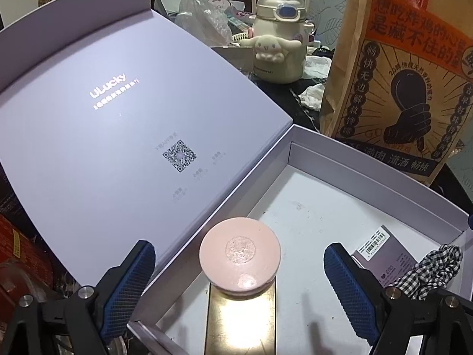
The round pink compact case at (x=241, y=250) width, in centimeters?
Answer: 4.9 cm
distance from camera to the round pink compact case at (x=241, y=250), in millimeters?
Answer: 137 mm
